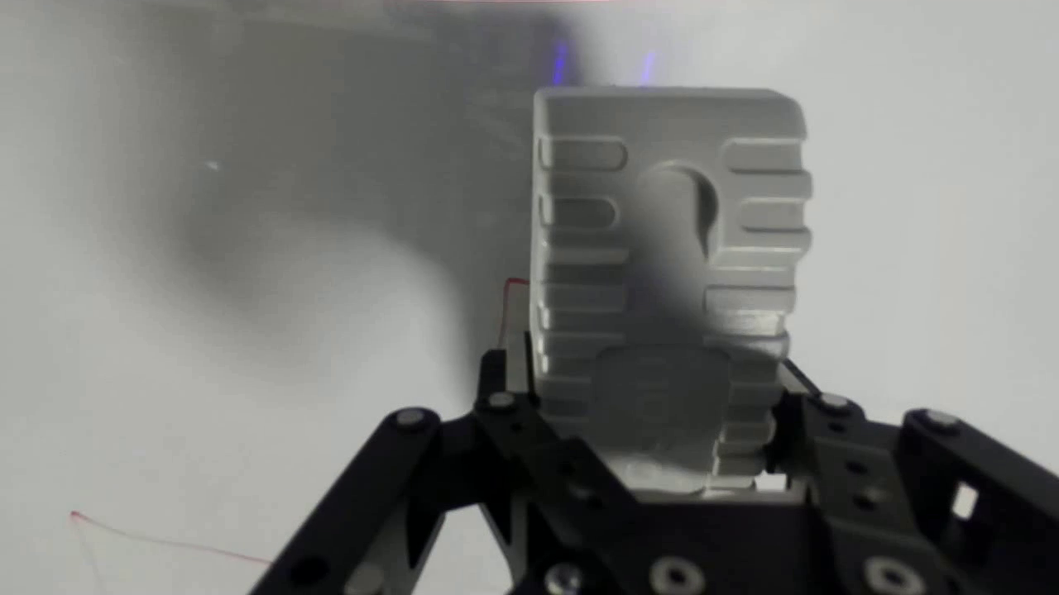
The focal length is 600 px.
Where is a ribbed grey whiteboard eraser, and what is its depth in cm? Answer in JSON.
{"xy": [671, 178], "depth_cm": 11.9}
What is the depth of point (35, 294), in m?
0.21
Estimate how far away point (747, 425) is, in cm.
13.3
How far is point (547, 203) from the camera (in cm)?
12.1
